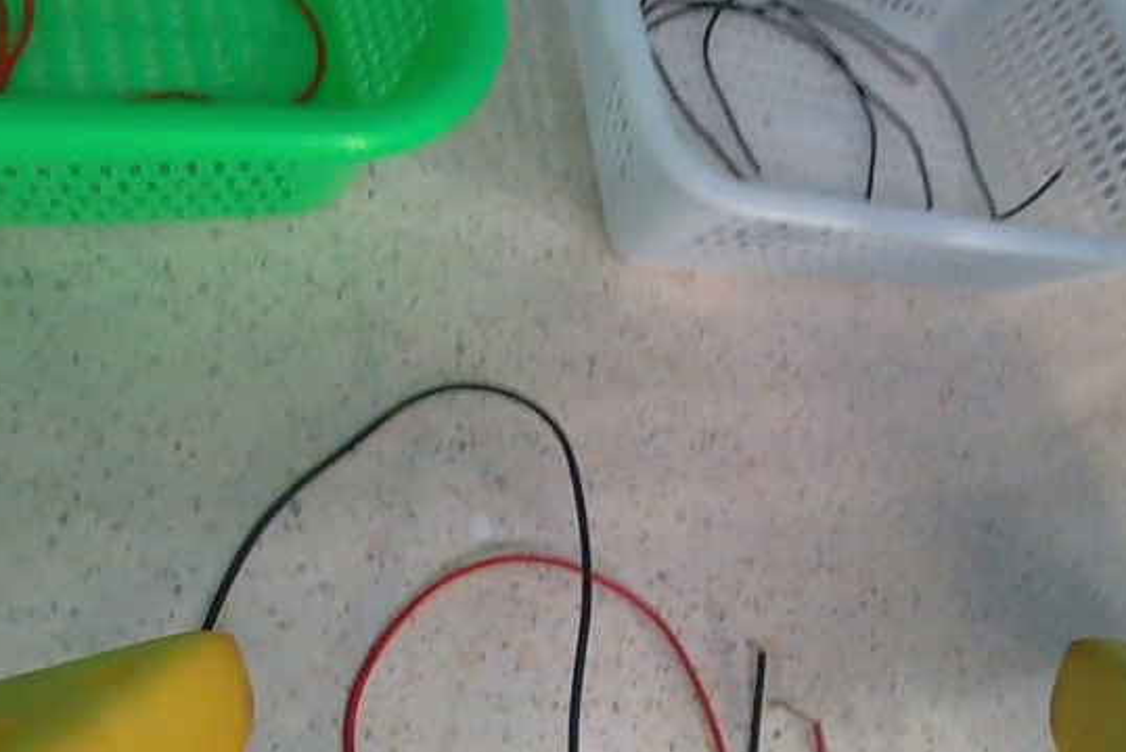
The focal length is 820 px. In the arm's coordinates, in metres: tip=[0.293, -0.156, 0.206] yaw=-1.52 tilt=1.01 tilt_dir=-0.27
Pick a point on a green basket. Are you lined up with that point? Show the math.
Green basket: at (145, 11)
Where the gripper would land if lowered vertically: (367, 740)
Error right in the image ≈ -0.123 m
Error up in the image ≈ 0.249 m
Image right, in the arm's axes = (cos(yaw), sin(yaw)) = (cos(-1.52), sin(-1.52)) = (0.051, -0.999)
Image up, in the arm's axes = (-sin(yaw), cos(yaw)) = (0.999, 0.051)
Move = error right · image right + error up · image up = -0.123 · (0.051, -0.999) + 0.249 · (0.999, 0.051) = (0.242, 0.136) m
New position = tip + move = (0.293, -0.156) + (0.242, 0.136) = (0.535, -0.020) m
Distance to move = √(0.242² + 0.136²) = 0.278 m
Lined up (within 0.02 m)? 0.278 ≥ 0.02, so no
